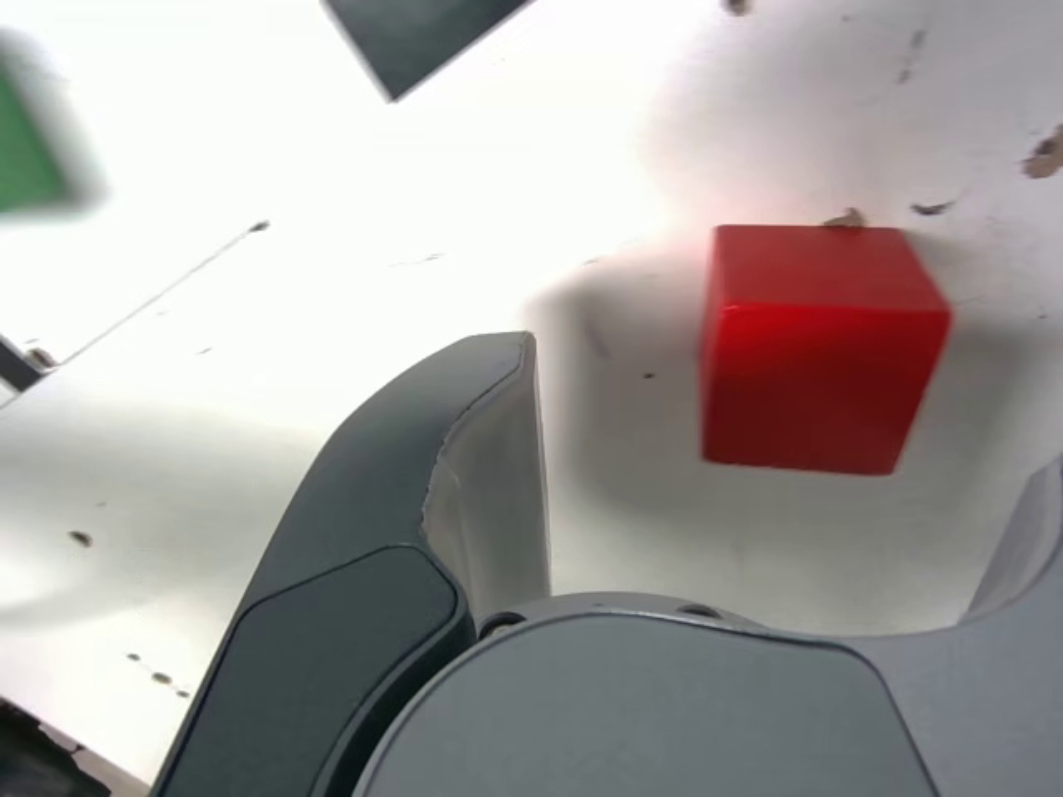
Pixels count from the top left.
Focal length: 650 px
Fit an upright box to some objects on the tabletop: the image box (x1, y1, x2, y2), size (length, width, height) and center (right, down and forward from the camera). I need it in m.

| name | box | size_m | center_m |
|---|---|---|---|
| red cube | [701, 226, 952, 475] | [0.041, 0.039, 0.041] | [0.058, -0.013, 0.142] |

